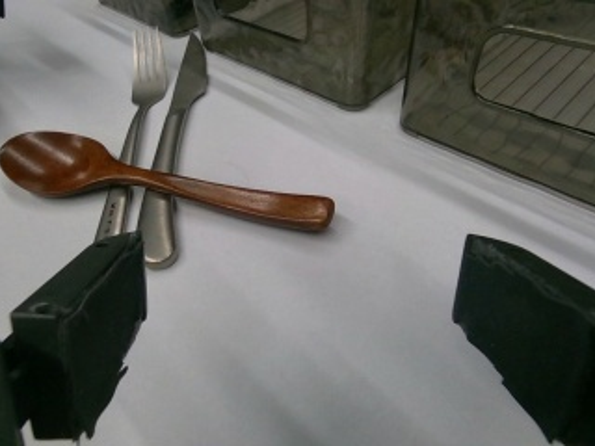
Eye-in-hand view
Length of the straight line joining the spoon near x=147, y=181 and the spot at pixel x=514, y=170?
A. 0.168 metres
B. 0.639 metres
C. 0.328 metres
A. 0.168 metres
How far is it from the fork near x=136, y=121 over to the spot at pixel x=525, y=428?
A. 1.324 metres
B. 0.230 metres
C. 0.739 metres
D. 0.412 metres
B. 0.230 metres
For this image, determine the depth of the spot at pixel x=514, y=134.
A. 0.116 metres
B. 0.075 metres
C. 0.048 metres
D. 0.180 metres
D. 0.180 metres
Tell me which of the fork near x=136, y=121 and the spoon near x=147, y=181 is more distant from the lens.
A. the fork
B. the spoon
A. the fork
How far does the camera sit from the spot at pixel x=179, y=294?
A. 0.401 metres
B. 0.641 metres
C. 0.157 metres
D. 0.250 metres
C. 0.157 metres
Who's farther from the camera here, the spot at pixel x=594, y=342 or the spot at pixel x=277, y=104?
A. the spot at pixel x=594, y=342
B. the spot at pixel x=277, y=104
B. the spot at pixel x=277, y=104
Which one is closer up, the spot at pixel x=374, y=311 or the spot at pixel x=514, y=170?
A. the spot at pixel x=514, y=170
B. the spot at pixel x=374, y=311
B. the spot at pixel x=374, y=311
